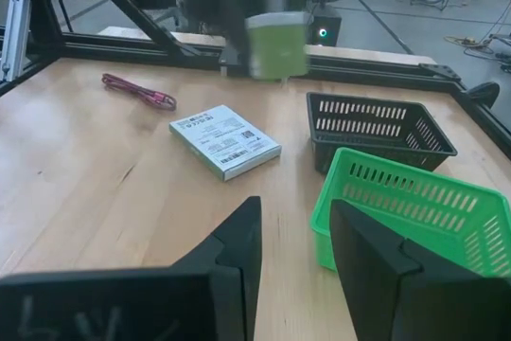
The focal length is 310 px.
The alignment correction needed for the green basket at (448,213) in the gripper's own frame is 0.157 meters right and 0.087 meters down.
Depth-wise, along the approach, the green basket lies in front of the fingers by 0.164 meters.
